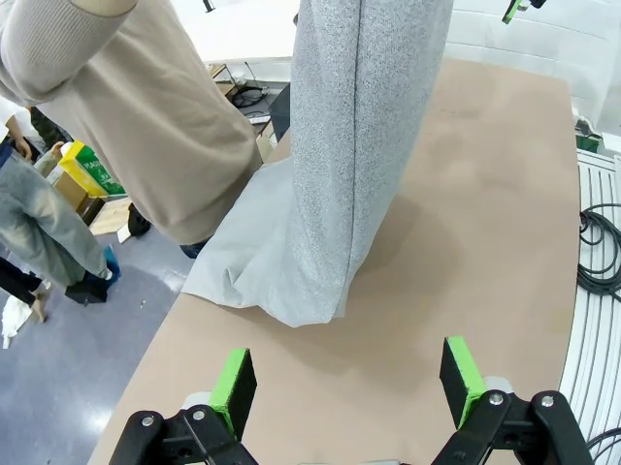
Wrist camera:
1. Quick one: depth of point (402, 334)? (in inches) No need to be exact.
Depth: 17 in.
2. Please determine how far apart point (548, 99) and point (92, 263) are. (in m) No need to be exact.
The distance is about 2.17 m.
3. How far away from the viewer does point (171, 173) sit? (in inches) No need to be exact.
About 23 in from the camera.
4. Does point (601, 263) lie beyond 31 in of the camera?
No
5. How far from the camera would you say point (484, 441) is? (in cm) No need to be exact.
7 cm from the camera.
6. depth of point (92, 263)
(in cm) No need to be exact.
It's 177 cm away.
